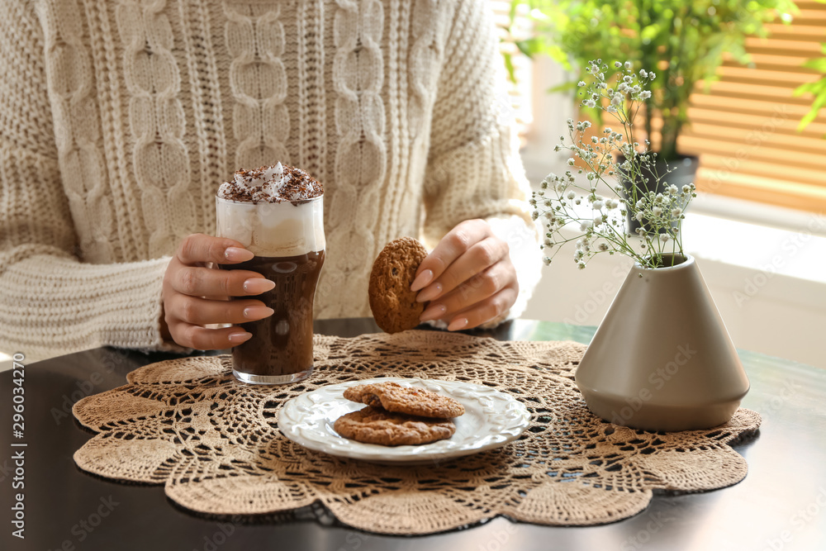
When the white ceramic plate at pixel x=469, y=434 and the black plant pot are compared by camera distance, the farther is the black plant pot.
In camera coordinates, the surface at x=631, y=356 has a depth of 77 centimetres.
The depth gap between the gray ceramic vase at pixel x=663, y=354 and the farther surface at x=140, y=102 is 34 centimetres.
From the lens, the crochet lace doily is about 70 centimetres away.
Depth-wise, of the surface at x=633, y=28 and the dark coffee drink at pixel x=282, y=260, the nearer is the dark coffee drink at pixel x=282, y=260.
The scene depth at the surface at x=158, y=225 is 114 centimetres.
The 3D distance between the black plant pot at pixel x=651, y=183 and the dark coffee drink at pixel x=282, y=260 comes to 98 centimetres.
